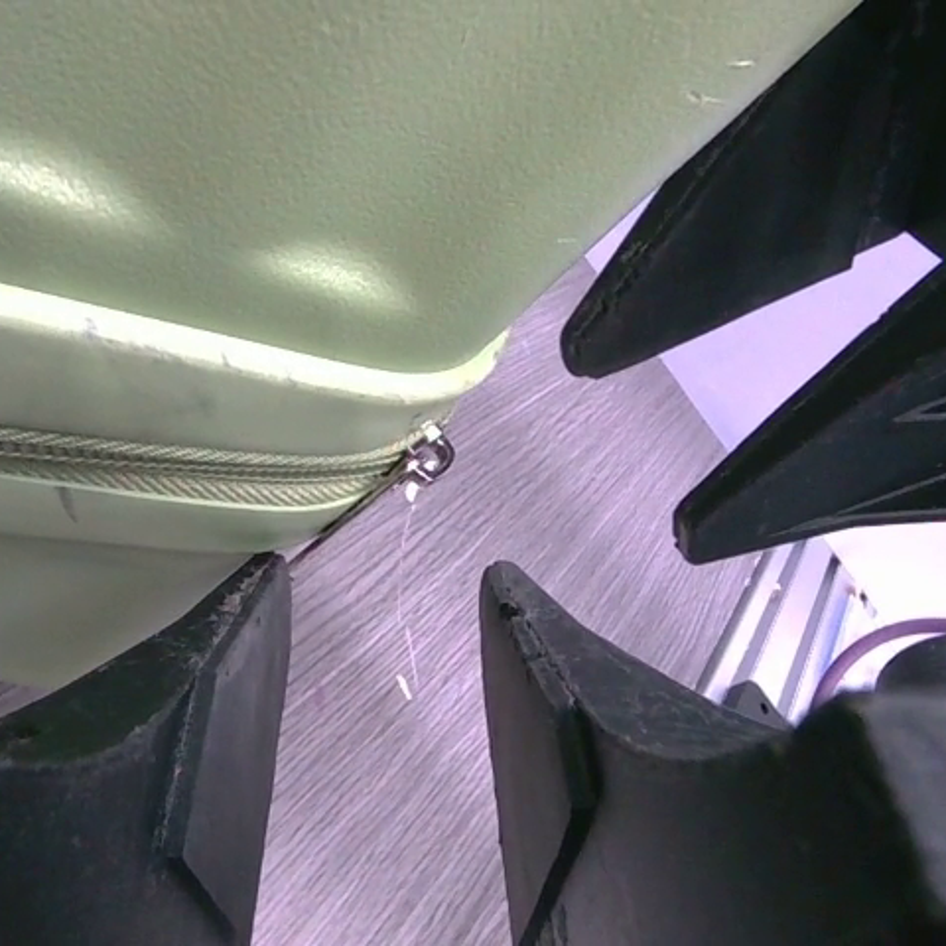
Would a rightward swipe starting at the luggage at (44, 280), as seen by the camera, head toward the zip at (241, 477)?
Yes
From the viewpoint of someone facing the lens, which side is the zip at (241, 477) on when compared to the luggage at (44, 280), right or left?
Left
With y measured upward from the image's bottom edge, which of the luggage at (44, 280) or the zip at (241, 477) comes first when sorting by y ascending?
The zip
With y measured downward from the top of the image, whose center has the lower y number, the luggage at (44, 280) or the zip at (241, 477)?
The luggage
